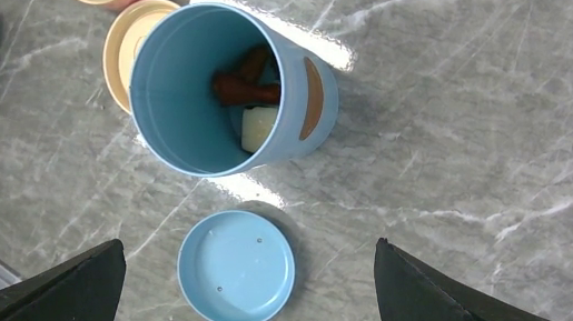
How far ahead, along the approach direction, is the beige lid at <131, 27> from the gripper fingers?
332 millimeters.

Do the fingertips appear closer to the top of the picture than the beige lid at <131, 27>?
No.

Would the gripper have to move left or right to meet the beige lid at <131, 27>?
Left.

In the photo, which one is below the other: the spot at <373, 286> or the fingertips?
The spot at <373, 286>.

